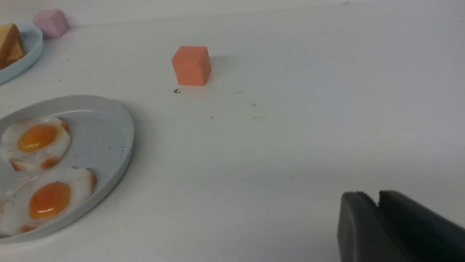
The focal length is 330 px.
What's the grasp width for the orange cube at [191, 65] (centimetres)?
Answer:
About 4.9 centimetres.
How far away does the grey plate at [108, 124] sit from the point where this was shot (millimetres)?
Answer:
About 369 millimetres from the camera.
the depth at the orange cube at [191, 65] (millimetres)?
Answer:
The camera is 391 millimetres from the orange cube at [191, 65].
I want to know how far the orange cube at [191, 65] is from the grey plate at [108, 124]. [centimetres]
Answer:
It's about 11.6 centimetres.
